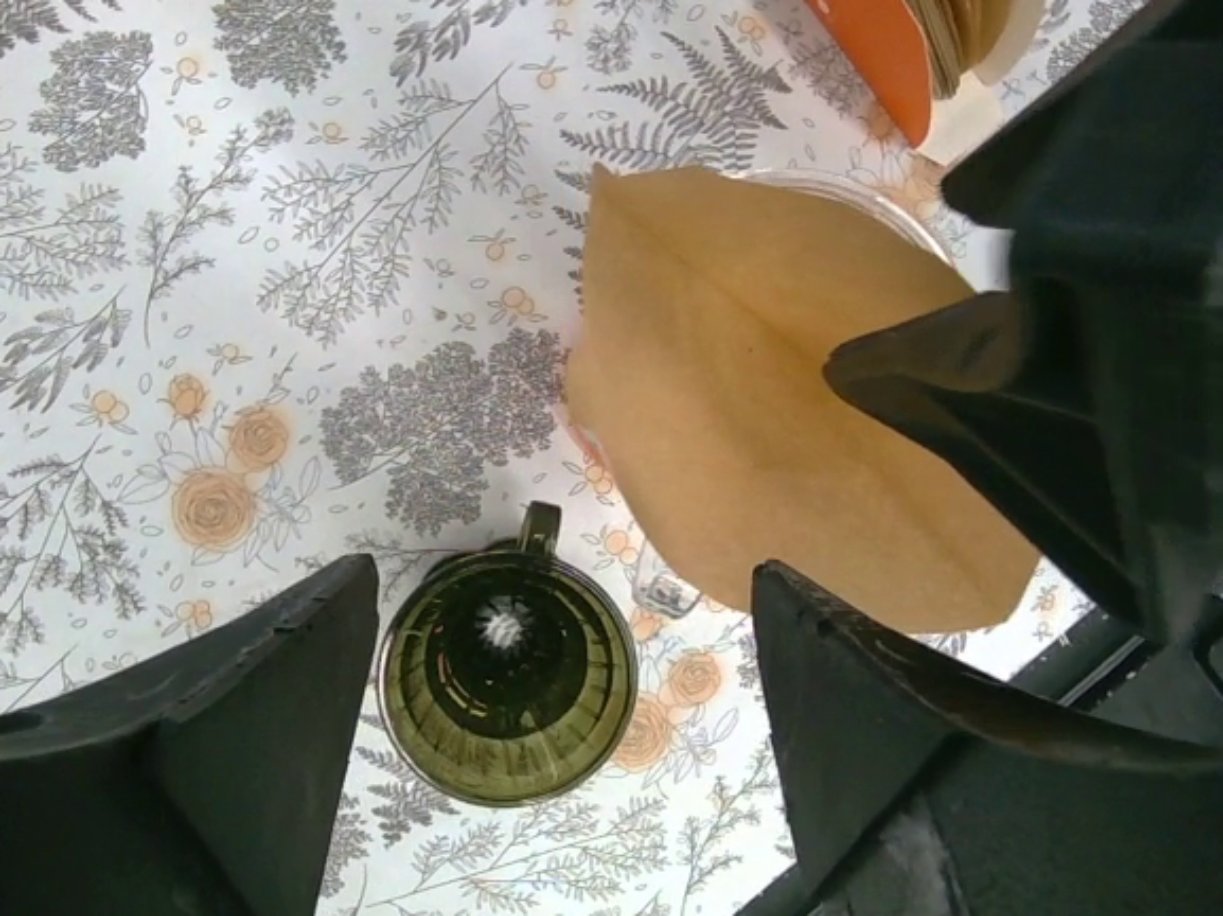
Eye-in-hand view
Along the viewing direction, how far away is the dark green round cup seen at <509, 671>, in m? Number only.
0.405
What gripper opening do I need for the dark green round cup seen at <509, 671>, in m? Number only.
0.104
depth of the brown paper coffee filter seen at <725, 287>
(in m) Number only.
0.189
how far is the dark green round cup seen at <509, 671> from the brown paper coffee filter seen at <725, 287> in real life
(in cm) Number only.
26.6
